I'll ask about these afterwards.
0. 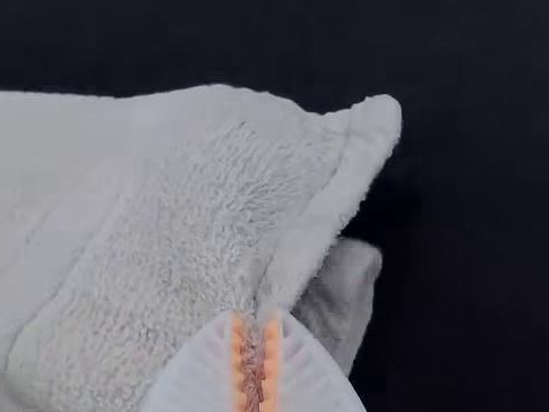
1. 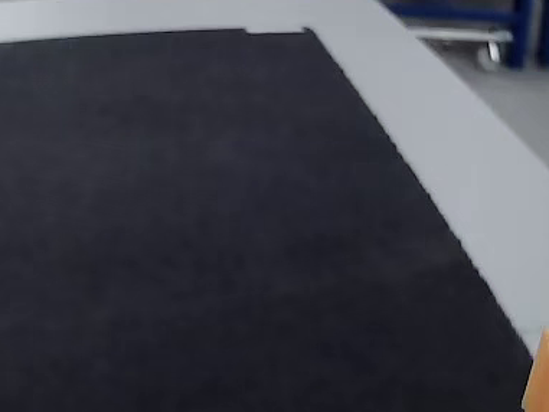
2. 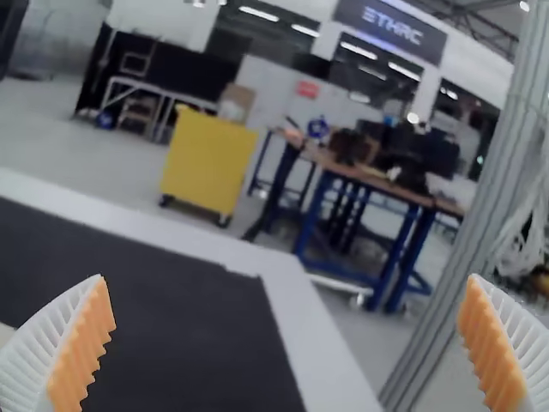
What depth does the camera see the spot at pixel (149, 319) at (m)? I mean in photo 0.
0.161 metres.
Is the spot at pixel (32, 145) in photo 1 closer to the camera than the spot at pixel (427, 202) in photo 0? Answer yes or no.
No.
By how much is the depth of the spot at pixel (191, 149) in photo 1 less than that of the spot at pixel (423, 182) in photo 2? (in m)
2.799 metres.
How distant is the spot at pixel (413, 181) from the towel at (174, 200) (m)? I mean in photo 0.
0.068 metres.
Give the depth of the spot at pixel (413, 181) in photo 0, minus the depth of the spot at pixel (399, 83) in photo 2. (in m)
-6.244 metres.
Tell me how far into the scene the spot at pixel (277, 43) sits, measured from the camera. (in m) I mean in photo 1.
0.876 metres.
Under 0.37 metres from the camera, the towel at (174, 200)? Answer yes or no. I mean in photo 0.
Yes.
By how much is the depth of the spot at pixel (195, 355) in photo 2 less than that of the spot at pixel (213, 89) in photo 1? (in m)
0.147 metres.
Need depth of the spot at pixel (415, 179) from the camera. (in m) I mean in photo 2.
3.412 metres.
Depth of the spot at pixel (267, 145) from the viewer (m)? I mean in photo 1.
0.635 metres.
